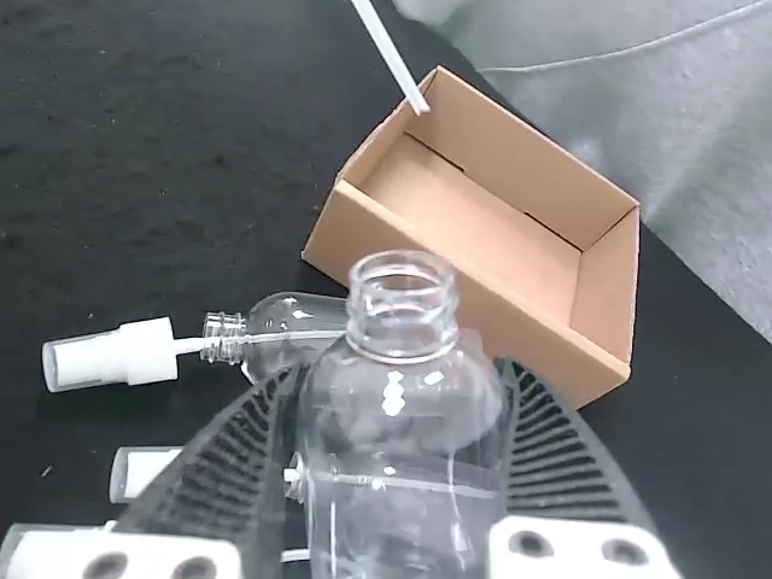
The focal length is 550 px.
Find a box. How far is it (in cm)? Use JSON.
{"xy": [483, 230], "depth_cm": 32.8}
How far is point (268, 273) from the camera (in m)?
0.249
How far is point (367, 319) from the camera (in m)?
0.106
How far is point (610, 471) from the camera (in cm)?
9.0
